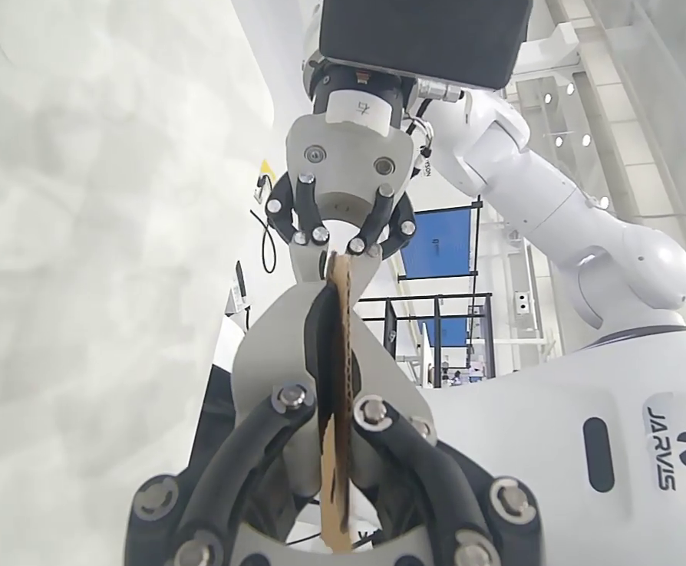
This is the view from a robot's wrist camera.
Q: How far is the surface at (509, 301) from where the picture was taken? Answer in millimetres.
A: 4954
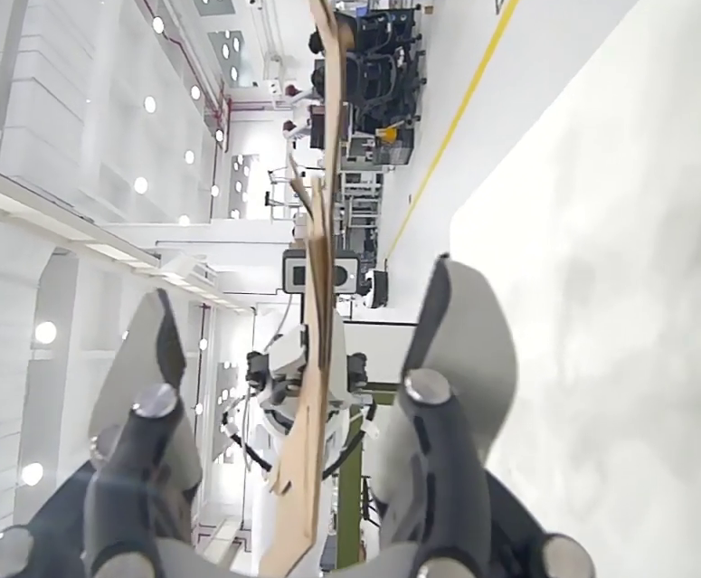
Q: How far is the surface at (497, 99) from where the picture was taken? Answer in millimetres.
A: 2241
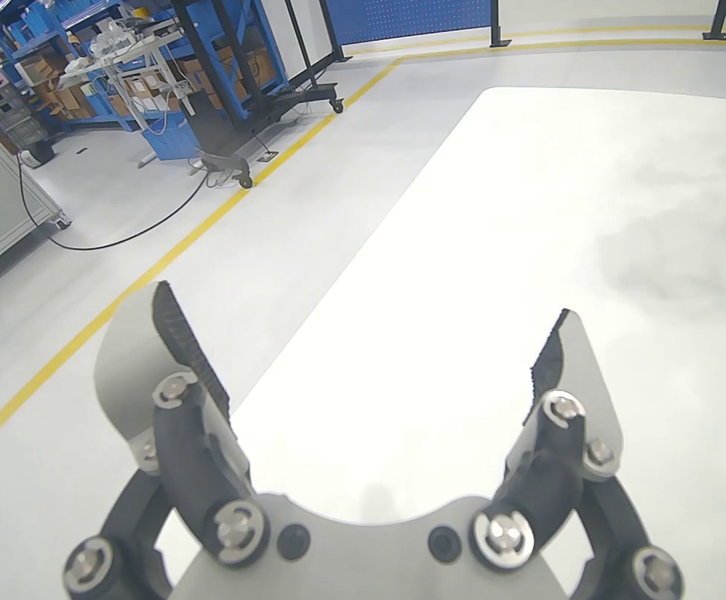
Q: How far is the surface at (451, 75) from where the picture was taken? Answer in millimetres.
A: 2485
